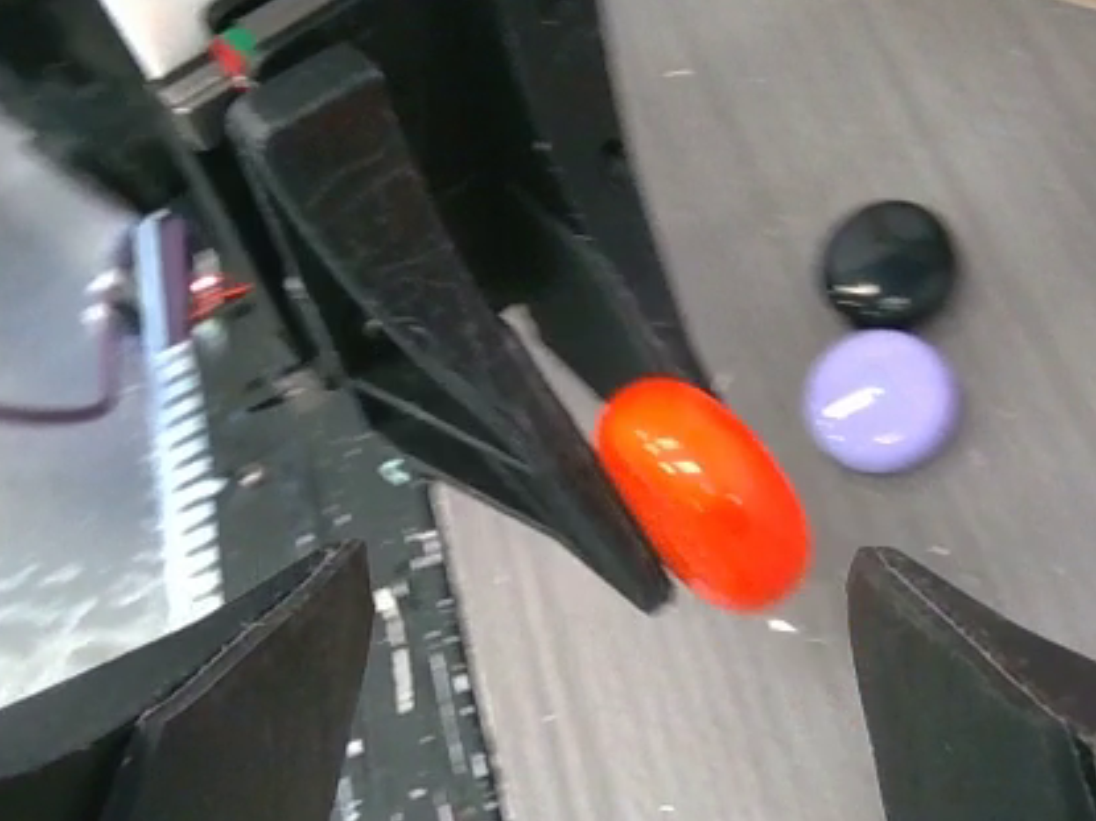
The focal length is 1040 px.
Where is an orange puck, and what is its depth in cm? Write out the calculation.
Location: (722, 516)
Opposite edges: (635, 384), (777, 597)
Size in the image = sqrt((777 - 635)**2 + (597 - 384)**2) = 256 px
Physical size ~ 4.6 cm
Distance from the camera = focal length * physical size / size in the image = 1040 * 4.6 / 256 = 18.7 cm
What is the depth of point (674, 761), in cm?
34.9
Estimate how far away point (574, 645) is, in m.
0.375
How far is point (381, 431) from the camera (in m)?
0.232
